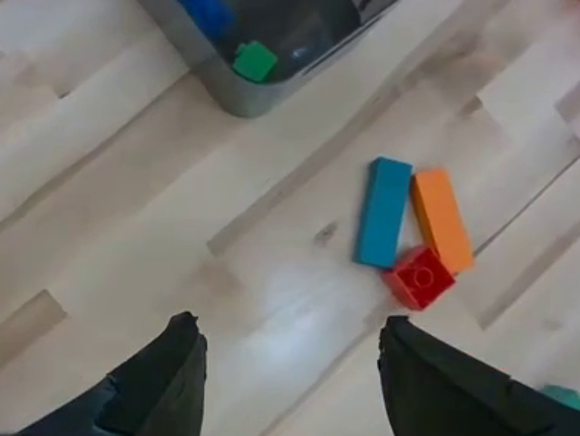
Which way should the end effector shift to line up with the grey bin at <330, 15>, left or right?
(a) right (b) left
(a) right
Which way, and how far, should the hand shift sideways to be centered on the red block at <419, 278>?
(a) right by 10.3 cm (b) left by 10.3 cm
(a) right by 10.3 cm
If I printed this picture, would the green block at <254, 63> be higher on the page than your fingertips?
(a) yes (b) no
(a) yes
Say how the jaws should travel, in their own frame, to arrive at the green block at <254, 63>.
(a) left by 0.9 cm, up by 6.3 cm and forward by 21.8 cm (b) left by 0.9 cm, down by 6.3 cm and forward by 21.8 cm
(a) left by 0.9 cm, up by 6.3 cm and forward by 21.8 cm
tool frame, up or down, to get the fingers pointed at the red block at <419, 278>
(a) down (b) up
(a) down
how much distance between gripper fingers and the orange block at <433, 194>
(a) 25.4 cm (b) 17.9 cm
(a) 25.4 cm
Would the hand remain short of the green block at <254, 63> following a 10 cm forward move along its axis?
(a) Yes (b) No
(a) Yes
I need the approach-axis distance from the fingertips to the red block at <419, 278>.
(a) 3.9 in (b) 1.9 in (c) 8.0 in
(c) 8.0 in
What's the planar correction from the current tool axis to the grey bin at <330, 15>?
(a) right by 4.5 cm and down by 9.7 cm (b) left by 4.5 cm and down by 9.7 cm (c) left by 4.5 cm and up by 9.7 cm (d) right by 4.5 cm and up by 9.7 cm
(d) right by 4.5 cm and up by 9.7 cm
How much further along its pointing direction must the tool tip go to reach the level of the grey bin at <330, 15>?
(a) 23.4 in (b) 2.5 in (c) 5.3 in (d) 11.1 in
(d) 11.1 in
